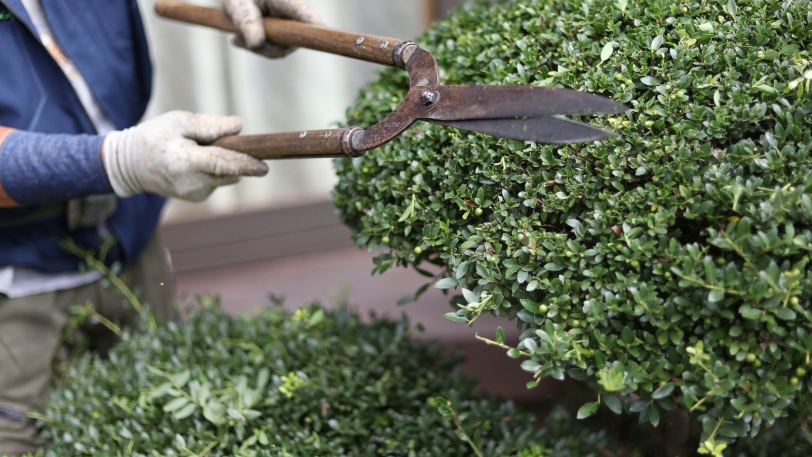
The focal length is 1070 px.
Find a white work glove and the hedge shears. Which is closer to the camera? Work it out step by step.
White work glove: pixel (176, 156), depth ≈ 124.6 cm
Hedge shears: pixel (419, 97), depth ≈ 113.2 cm
Depths: 113.2 < 124.6
Answer: hedge shears
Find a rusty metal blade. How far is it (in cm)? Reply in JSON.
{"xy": [514, 102], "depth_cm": 107.0}
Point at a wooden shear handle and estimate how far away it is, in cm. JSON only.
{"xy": [290, 32], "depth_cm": 135.0}
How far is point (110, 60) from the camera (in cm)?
143.6
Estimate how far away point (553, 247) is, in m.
1.067
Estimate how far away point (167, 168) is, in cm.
125.3
